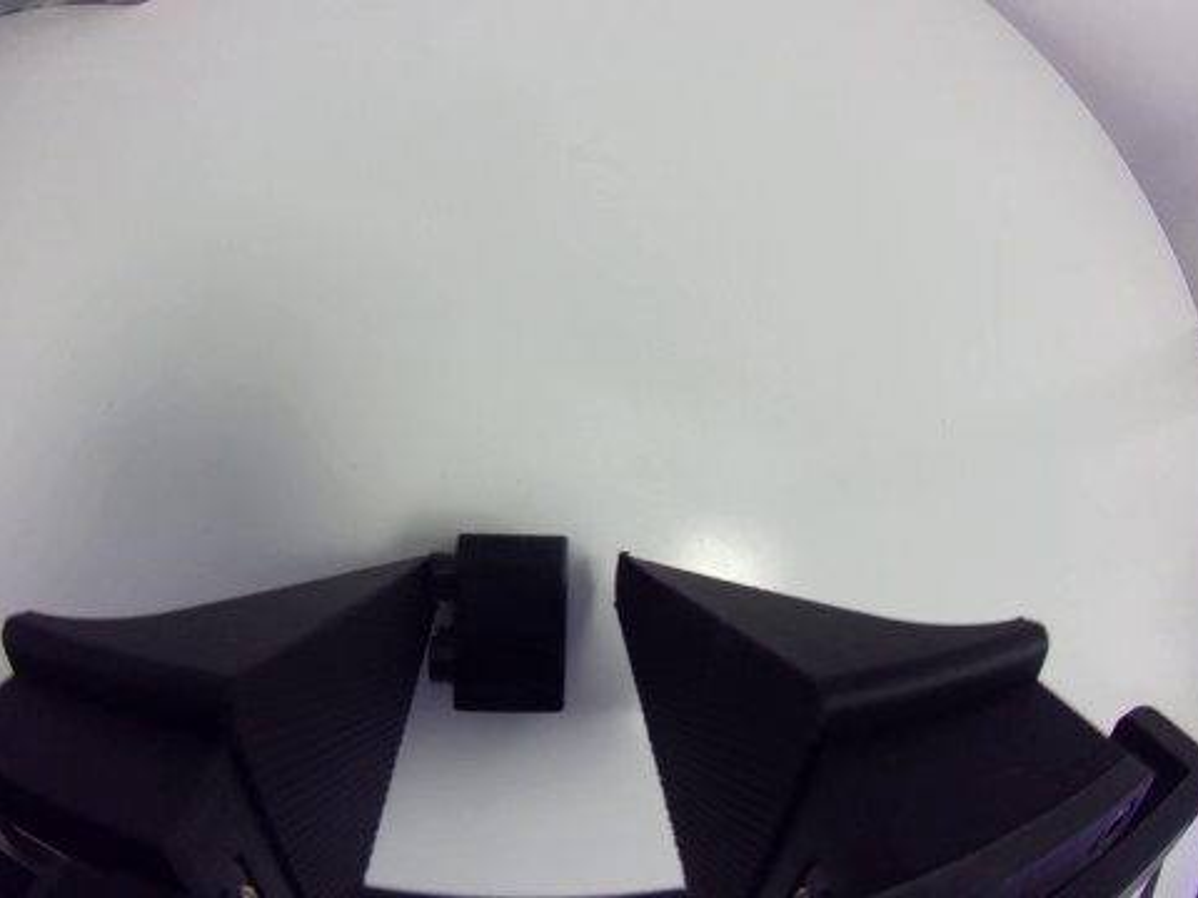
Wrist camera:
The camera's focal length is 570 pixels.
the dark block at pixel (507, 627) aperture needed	2.2 cm
